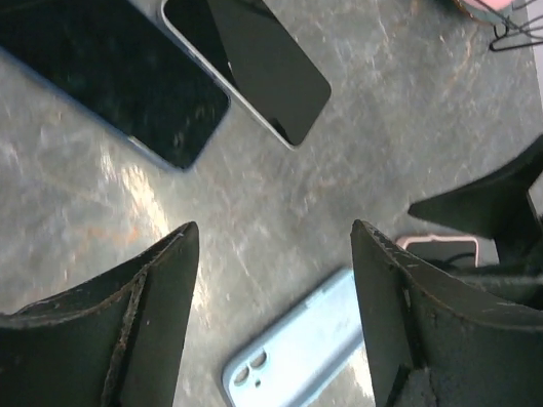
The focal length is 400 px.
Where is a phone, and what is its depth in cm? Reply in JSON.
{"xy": [45, 8], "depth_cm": 21.4}
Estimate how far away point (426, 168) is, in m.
0.441
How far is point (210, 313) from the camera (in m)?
0.290
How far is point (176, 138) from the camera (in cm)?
26.2
